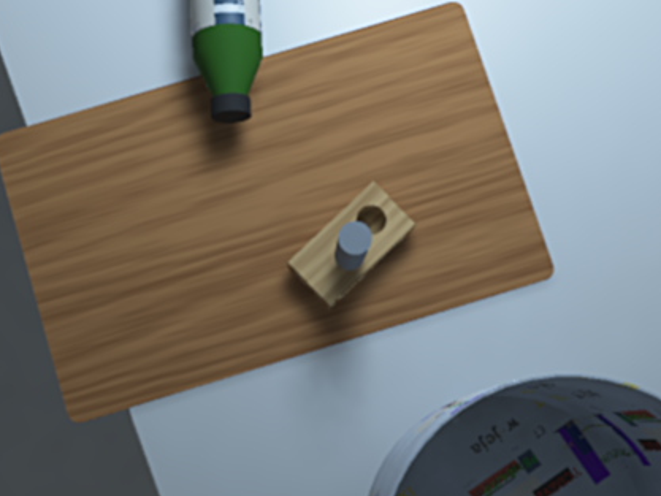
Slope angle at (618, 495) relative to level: 0°
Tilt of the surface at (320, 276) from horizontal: 0°
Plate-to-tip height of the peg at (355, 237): 6.4 cm
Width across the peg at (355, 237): 2.2 cm
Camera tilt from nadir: 11°
